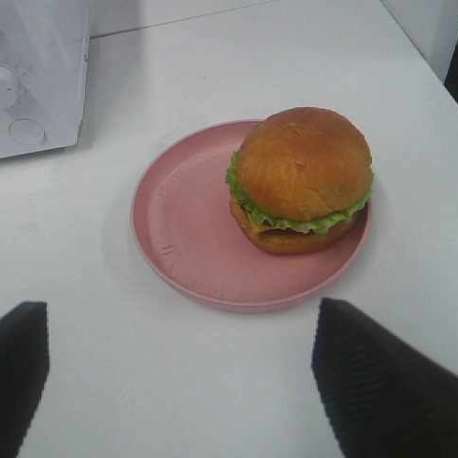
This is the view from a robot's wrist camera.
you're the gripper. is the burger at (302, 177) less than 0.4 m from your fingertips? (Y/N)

Y.

